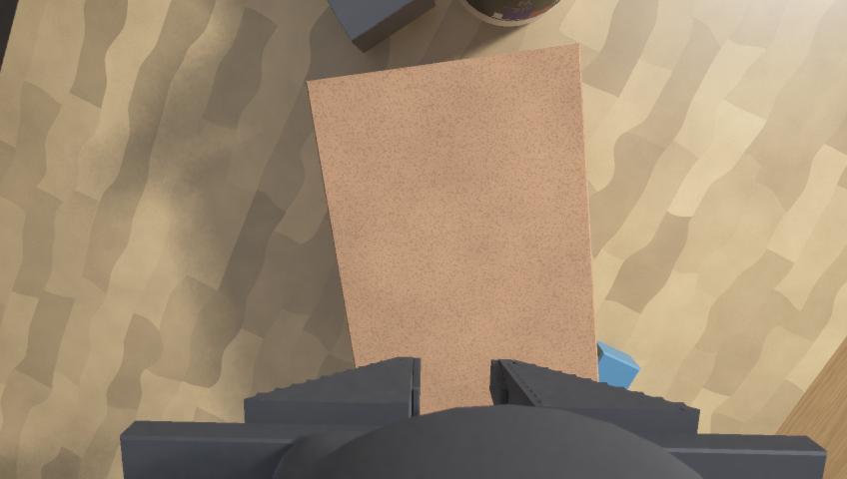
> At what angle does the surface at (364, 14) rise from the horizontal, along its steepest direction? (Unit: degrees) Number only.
0
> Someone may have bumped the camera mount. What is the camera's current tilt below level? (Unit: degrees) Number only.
77
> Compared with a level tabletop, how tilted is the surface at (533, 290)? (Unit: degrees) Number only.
0
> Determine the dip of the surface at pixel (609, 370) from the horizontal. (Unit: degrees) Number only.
0
